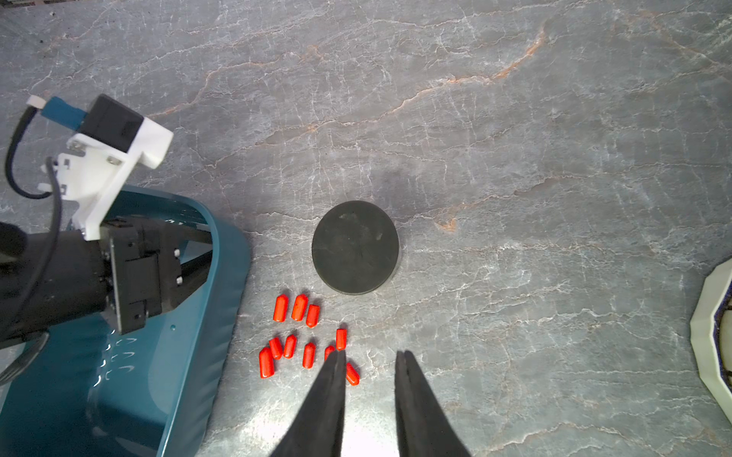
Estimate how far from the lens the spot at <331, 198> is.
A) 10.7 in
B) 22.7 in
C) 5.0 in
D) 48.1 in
A)
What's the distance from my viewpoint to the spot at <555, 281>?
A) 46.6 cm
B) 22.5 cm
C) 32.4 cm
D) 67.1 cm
B)
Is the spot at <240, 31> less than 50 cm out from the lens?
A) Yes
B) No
A)
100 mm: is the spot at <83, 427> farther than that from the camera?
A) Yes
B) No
A)
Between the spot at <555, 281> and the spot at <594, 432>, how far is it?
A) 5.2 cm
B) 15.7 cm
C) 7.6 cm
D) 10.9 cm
D)
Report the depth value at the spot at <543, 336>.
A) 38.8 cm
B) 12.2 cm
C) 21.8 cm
C)
